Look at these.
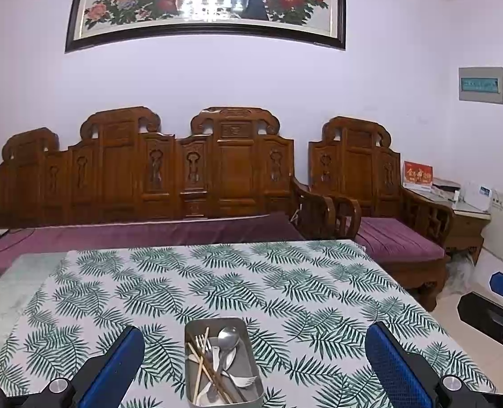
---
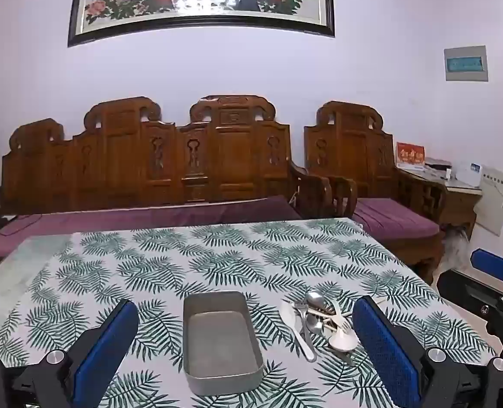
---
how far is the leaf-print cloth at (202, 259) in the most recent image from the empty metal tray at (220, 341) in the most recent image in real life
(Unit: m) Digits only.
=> 0.32
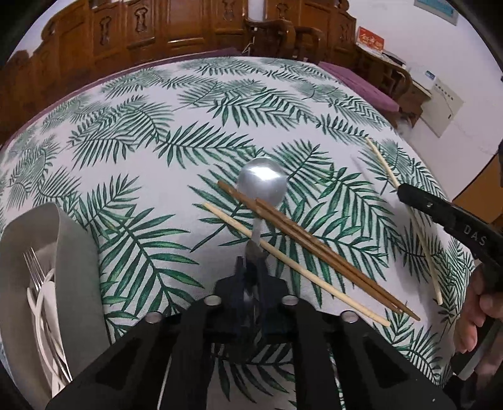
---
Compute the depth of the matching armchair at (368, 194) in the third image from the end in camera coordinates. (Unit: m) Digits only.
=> 1.75
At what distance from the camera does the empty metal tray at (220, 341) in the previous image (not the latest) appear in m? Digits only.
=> 0.44
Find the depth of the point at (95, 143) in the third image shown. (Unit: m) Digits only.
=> 0.19
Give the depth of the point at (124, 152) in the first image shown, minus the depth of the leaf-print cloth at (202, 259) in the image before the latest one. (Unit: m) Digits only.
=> 0.78
